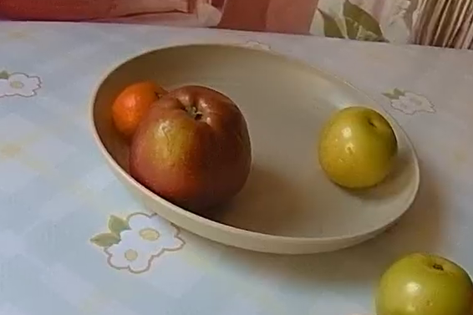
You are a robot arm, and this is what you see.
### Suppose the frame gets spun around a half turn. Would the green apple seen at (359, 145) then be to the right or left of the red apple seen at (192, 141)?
left

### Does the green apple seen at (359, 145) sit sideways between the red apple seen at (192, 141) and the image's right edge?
yes

